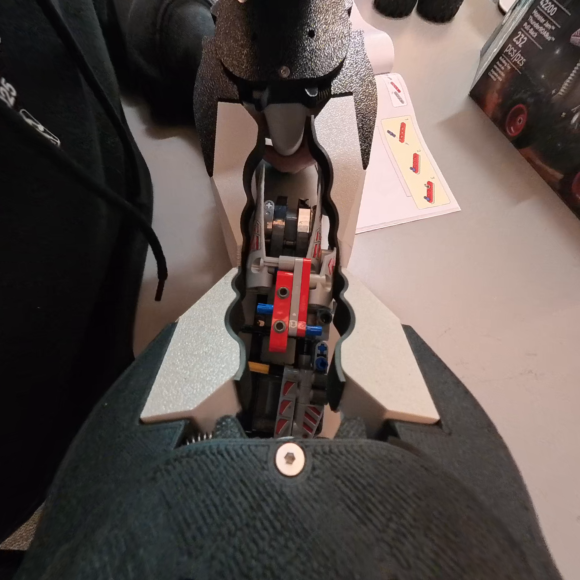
range pixel column 571, row 203 to pixel column 385, row 358 (inches) ... 12.8
pixel column 22, row 157 vs pixel column 11, row 466 nearer camera ... pixel column 22, row 157
pixel column 563, row 111 observed depth (inches) ... 8.9
pixel column 378, row 147 vs pixel column 385, row 358 farther ... pixel column 378, row 147
3D dist pixel column 147, row 182 to pixel column 22, row 157 (inches) ... 5.0
lens-to-pixel column 571, row 203 distance (inches) ... 9.7
pixel column 563, row 111 distance from pixel column 378, row 147 (inches) ... 6.4
